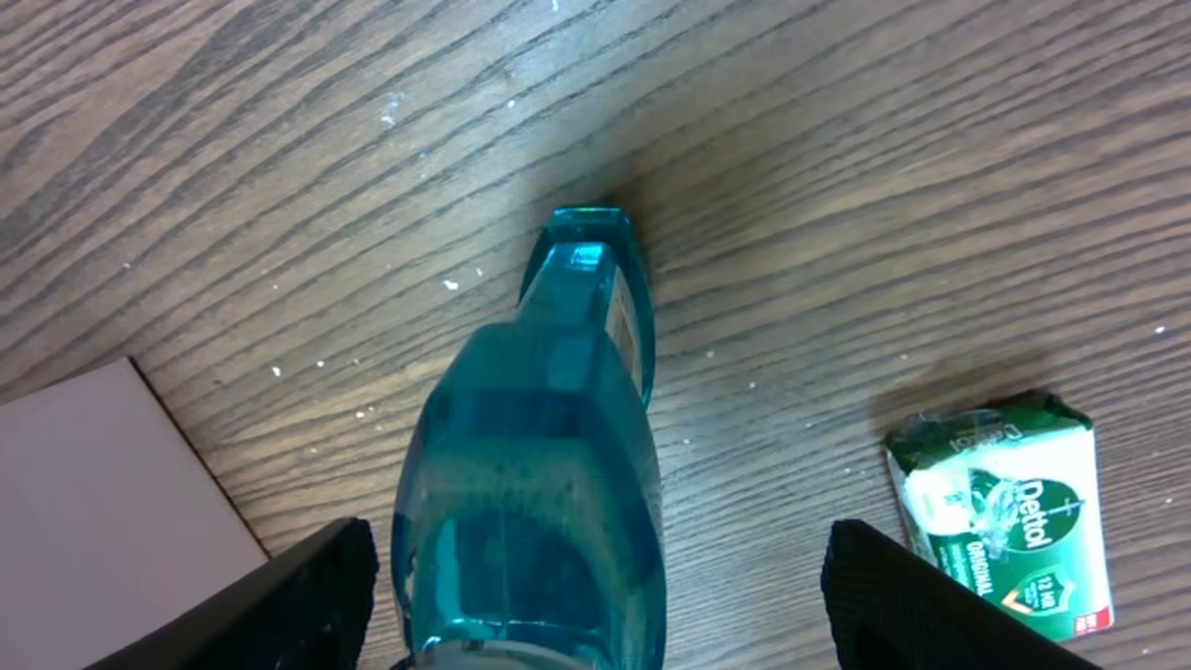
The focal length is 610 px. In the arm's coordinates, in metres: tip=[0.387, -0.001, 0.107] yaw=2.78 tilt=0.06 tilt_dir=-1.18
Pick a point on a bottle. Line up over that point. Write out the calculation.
Bottle: pixel (527, 522)
Where the gripper would land: (606, 308)
Error right in the image: about -0.006 m
Error up in the image: about 0.022 m (measured in the arm's xy plane; from this camera angle, the point appears below the landing spot)
Image right, in the arm's axes = (cos(yaw), sin(yaw)) = (cos(2.78), sin(2.78)) = (-0.935, 0.354)
Image up, in the arm's axes = (-sin(yaw), cos(yaw)) = (-0.354, -0.935)
Move = error right * image right + error up * image up = -0.006 * (-0.935, 0.354) + 0.022 * (-0.354, -0.935) = (-0.002, -0.023) m
Target = tip + move = (0.387, -0.001) + (-0.002, -0.023) = (0.385, -0.024) m
Length of the move = sqrt((-0.002)^2 + (-0.023)^2) = 0.023 m
Lined up before moving (within 0.02 m)? 0.023 >= 0.02, so no
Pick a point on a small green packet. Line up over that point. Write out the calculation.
Small green packet: pixel (990, 466)
Where the gripper would land: (606, 308)
Error right in the image: about 0.119 m
Error up in the image: about -0.038 m
Image right, in the arm's axes = (cos(yaw), sin(yaw)) = (cos(2.78), sin(2.78)) = (-0.935, 0.354)
Image up, in the arm's axes = (-sin(yaw), cos(yaw)) = (-0.354, -0.935)
Move = error right * image right + error up * image up = 0.119 * (-0.935, 0.354) + (-0.038) * (-0.354, -0.935) = (-0.098, 0.078) m
Target = tip + move = (0.387, -0.001) + (-0.098, 0.078) = (0.289, 0.077) m
Length of the move = sqrt((-0.098)^2 + 0.078^2) = 0.125 m
Lined up before moving (within 0.02 m)? 0.125 >= 0.02, so no
